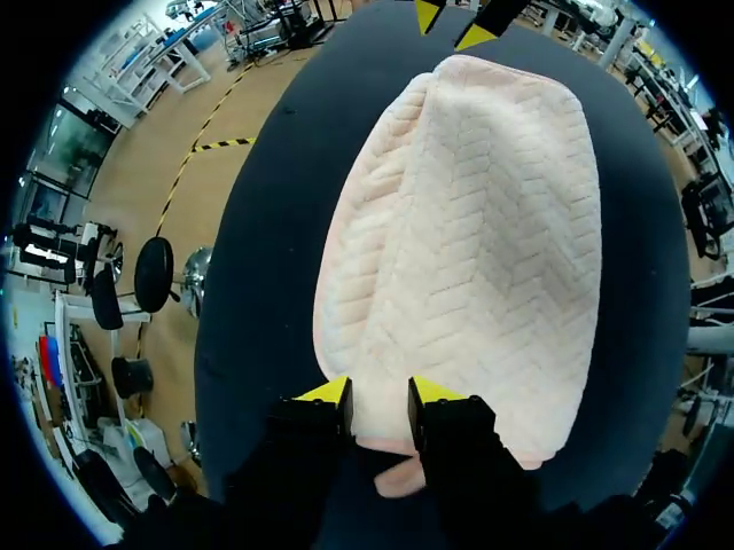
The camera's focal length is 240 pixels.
(1) How far off is the point at (180, 209) from whoever took this picture?
Solution: ~998 mm
(2) How far off is the point at (400, 86) from whoever took this picture?
Solution: ~191 mm
(3) How far off is the point at (446, 134) from whoever took this picture?
Solution: ~164 mm
(4) How far off is the point at (168, 293) from whoever took this picture?
Solution: ~620 mm
(5) How far off is the point at (405, 279) from whoever took this picture?
Solution: ~156 mm
